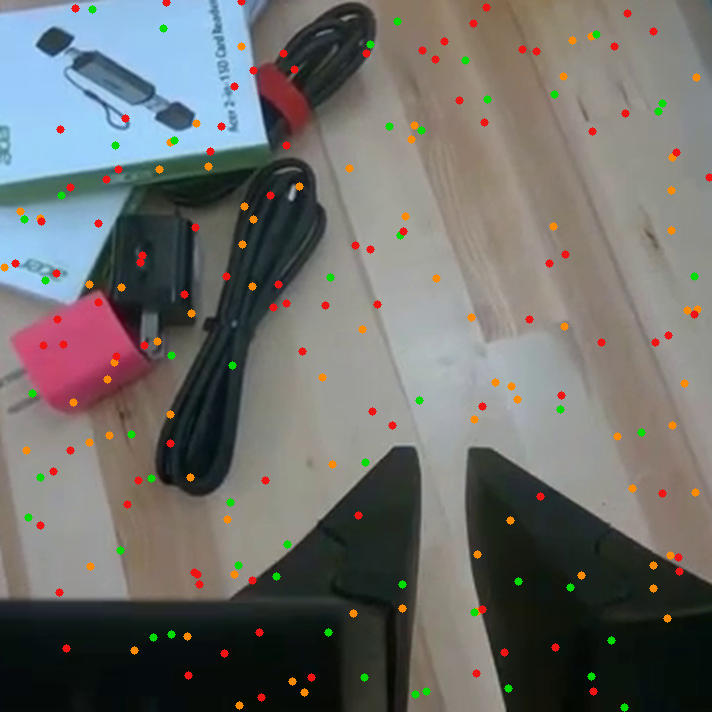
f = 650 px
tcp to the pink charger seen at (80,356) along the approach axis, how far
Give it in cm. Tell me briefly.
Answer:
Approximately 13.4 centimeters.
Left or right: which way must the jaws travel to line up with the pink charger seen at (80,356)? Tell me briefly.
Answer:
Left, I think.
